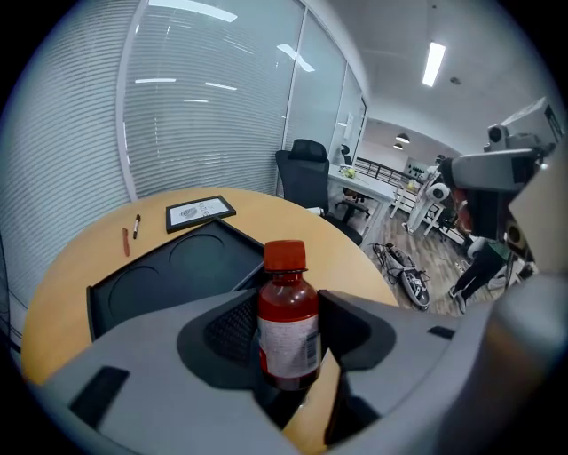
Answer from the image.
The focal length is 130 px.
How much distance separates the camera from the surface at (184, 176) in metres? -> 0.60 m
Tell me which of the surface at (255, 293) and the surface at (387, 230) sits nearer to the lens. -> The surface at (255, 293)
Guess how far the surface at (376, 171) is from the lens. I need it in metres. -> 3.33 m
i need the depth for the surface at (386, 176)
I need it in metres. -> 3.25 m
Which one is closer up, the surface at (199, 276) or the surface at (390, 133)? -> The surface at (199, 276)
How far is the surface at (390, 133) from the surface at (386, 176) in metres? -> 1.34 m
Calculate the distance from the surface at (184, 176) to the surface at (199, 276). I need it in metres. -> 0.72 m
